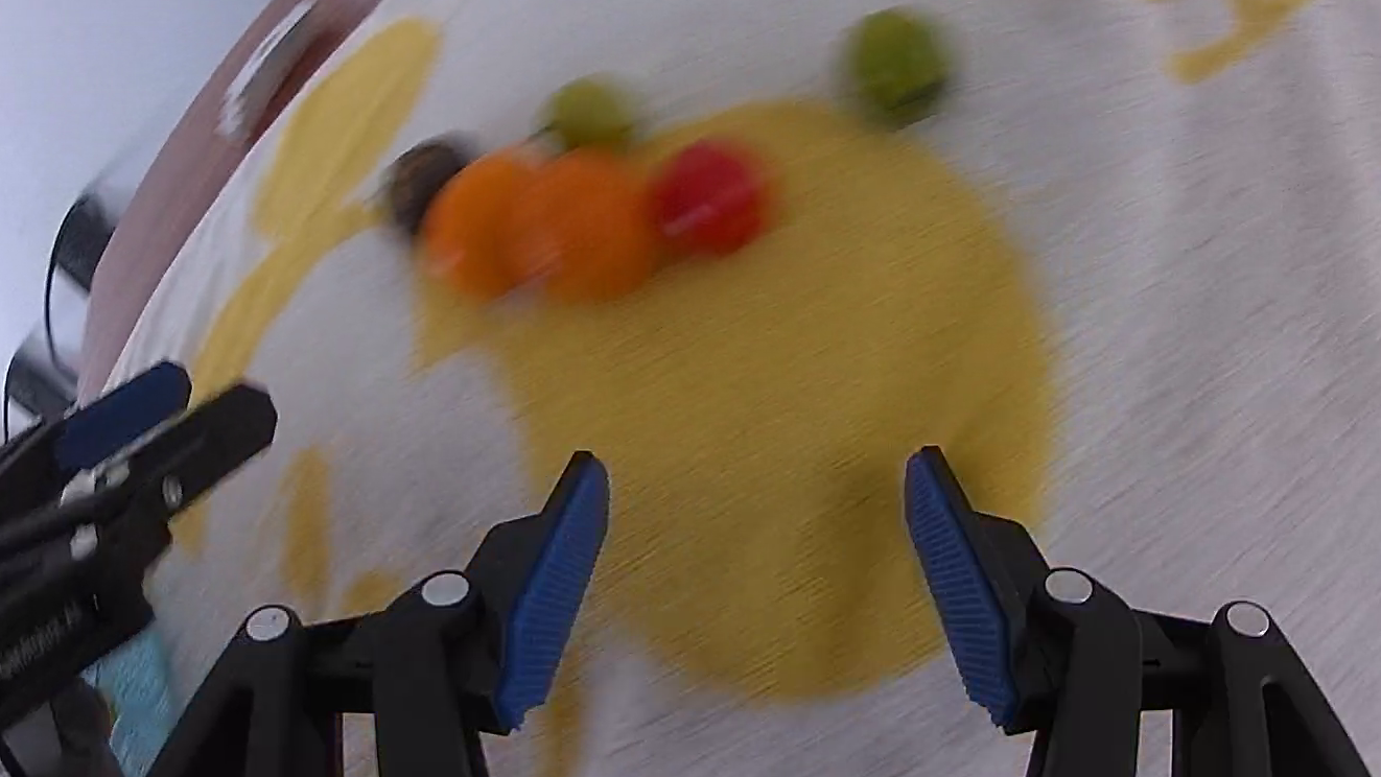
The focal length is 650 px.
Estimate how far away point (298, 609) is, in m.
0.17
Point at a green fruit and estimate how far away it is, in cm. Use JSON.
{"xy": [898, 68], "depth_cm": 14.4}
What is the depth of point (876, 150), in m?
0.16
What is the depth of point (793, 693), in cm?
11.4
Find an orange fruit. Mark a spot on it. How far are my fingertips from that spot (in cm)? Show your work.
Where the fingertips would meet: at (762, 476), depth ~ 12.9 cm
Orange fruit: at (580, 233), depth ~ 14.4 cm
Forward = object depth - fingertip depth = 14.4 - 12.9 = 1.5 cm
Right of the fingertips ~ -4.2 cm
Down from the fingertips ~ -5.1 cm
Total distance = sqrt(forward**2 + right**2 + down**2) = sqrt(1.5**2 + (-4.2)**2 + (-5.1)**2) = 6.8 cm
